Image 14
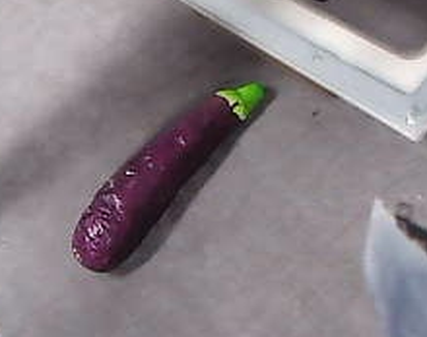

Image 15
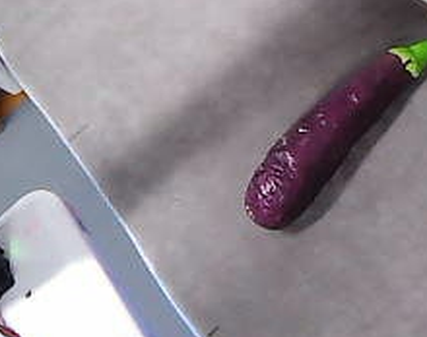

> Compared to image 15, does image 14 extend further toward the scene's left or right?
Right
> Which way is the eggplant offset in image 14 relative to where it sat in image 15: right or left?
Left
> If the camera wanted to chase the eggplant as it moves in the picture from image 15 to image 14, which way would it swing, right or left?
Left
